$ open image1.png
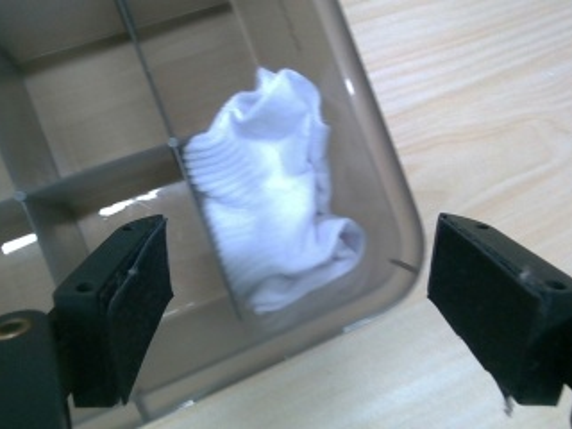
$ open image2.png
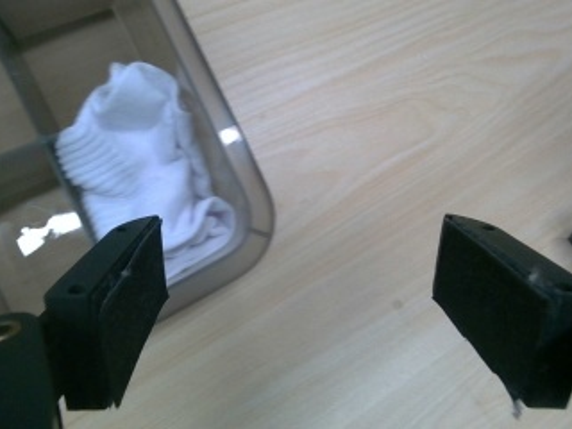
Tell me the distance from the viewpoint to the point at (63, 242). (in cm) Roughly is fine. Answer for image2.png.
19

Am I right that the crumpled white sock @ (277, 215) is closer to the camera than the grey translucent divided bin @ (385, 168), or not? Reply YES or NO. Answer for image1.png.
NO

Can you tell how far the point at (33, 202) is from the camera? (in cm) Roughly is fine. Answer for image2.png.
19

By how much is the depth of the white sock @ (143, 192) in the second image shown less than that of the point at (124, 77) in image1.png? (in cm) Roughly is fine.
3

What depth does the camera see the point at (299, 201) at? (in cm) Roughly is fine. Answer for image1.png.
15

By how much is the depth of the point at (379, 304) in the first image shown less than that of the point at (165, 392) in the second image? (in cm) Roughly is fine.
7

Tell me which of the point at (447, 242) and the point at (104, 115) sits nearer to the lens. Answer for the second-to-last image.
point at (447, 242)

